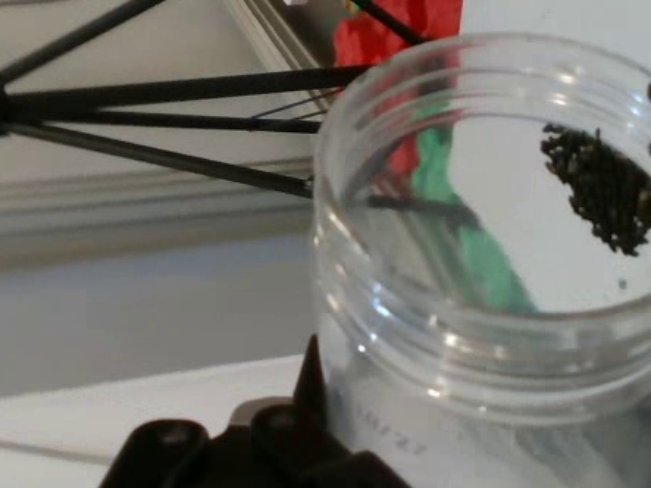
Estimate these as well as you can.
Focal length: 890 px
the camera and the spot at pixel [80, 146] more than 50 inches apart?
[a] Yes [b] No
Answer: [b]
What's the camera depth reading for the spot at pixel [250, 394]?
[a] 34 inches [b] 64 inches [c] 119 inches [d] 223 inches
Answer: [a]
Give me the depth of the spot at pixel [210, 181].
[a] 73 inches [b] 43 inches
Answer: [b]
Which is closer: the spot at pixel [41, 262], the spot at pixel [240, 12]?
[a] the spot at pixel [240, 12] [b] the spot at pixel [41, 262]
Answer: [b]
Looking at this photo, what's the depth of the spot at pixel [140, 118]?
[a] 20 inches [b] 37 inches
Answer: [b]
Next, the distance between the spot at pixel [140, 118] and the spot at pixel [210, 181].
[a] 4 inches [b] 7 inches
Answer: [b]
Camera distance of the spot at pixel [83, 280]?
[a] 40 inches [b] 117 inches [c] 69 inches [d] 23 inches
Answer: [a]
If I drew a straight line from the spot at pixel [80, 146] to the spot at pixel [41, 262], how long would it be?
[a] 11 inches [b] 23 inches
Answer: [a]
